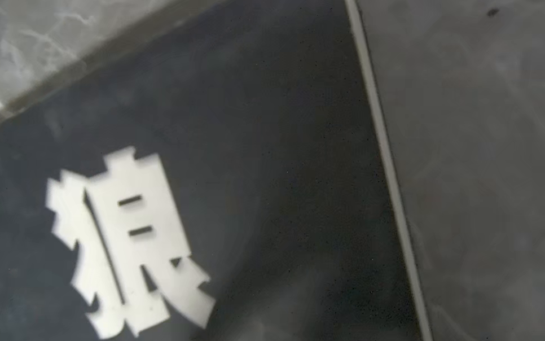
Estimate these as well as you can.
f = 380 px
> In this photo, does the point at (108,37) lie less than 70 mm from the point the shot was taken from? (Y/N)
N
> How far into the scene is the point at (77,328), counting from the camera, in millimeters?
122 mm
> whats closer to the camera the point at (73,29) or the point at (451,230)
the point at (451,230)
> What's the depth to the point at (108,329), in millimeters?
117 mm
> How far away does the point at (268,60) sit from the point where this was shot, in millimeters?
83 mm
